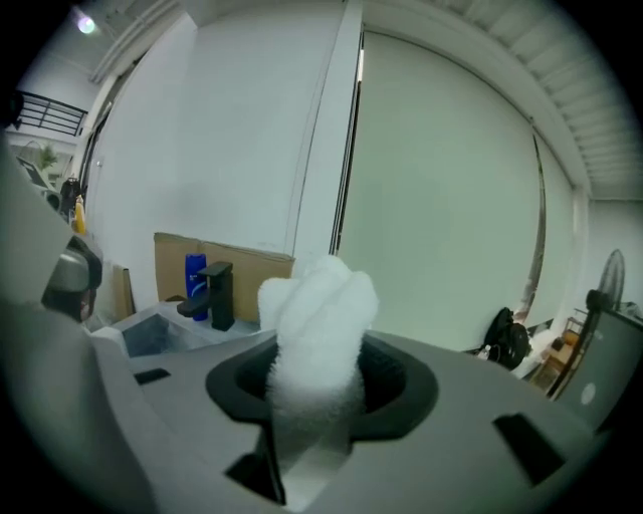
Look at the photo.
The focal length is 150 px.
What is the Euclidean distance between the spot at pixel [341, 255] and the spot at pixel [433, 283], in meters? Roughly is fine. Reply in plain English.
The spot at pixel [433, 283] lies at a distance from the spot at pixel [341, 255] of about 0.47 m.
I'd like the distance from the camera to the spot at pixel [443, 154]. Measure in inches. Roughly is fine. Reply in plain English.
From the viewpoint of this photo, the spot at pixel [443, 154] is 21 in away.
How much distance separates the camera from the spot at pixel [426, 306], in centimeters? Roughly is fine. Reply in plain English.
In camera coordinates, the spot at pixel [426, 306] has a depth of 63 cm.
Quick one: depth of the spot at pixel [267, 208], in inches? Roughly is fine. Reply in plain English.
The distance from the camera to the spot at pixel [267, 208] is 16 in.
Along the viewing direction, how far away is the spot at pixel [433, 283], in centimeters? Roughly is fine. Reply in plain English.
From where the picture was taken, the spot at pixel [433, 283] is about 61 cm away.
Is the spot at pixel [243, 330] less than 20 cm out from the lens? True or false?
false
